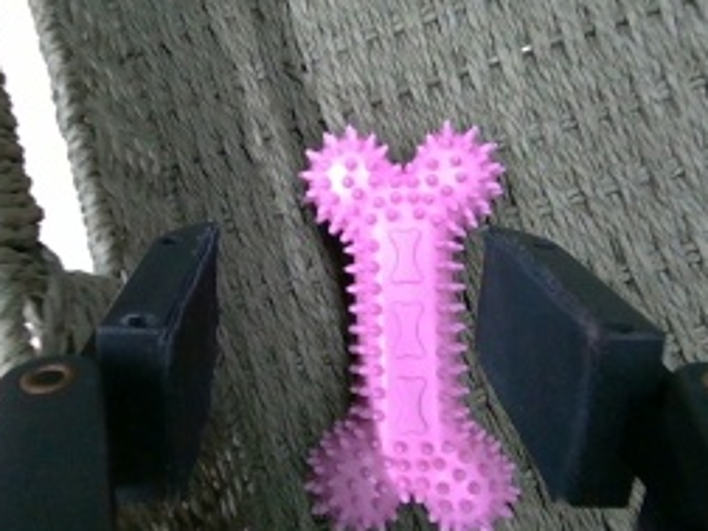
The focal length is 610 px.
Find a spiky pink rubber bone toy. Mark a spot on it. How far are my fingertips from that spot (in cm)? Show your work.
Where the fingertips would meet: at (336, 260), depth: about 11.2 cm
Spiky pink rubber bone toy: at (405, 332), depth: about 16.7 cm
Ahead = object depth - fingertip depth = 16.7 - 11.2 = 5.5 cm
Right of the fingertips: about 2.3 cm
Down from the fingertips: about 2.3 cm
Distance = sqrt(ahead^2 + right^2 + down^2) = sqrt(5.5^2 + 2.3^2 + 2.3^2) = 6.4 cm
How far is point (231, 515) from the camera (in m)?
0.168
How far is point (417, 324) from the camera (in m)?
0.168
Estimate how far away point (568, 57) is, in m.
0.195
